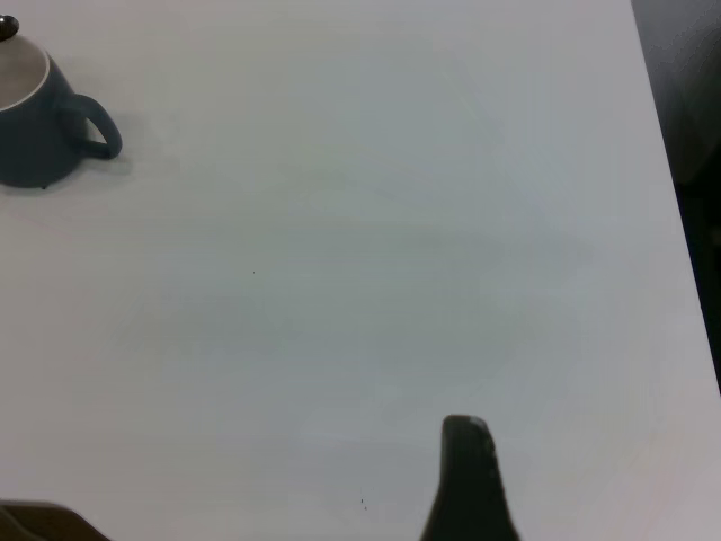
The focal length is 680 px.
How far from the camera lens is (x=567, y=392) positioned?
0.490 m

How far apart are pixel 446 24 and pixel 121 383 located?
0.435 m

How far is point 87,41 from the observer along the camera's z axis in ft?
2.067

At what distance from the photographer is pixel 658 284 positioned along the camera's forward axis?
0.531m

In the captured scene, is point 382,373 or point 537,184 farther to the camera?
point 537,184

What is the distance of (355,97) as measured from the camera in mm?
609

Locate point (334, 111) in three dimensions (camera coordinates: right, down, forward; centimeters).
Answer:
(-1.8, -14.5, 60.1)

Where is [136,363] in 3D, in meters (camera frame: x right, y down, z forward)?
(-0.155, 0.062, 0.492)

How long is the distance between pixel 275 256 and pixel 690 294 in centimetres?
31.9

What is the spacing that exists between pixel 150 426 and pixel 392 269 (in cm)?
20.9

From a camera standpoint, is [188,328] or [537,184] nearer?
[188,328]

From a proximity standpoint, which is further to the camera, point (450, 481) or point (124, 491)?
point (124, 491)

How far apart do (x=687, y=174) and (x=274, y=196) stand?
592 millimetres

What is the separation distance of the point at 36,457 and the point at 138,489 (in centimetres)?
7.3

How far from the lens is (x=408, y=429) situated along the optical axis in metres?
0.476

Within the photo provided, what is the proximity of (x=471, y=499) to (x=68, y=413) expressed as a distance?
0.440 meters

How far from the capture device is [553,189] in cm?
56.9

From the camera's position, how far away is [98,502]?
45.0 cm

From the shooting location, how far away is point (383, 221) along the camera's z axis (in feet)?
1.809

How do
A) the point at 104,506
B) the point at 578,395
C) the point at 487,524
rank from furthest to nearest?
the point at 578,395 → the point at 104,506 → the point at 487,524

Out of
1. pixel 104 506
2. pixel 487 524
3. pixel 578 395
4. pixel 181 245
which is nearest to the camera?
pixel 487 524

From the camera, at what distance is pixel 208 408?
47.9 centimetres

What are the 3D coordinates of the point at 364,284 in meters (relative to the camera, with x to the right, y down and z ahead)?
(0.008, 0.006, 0.525)
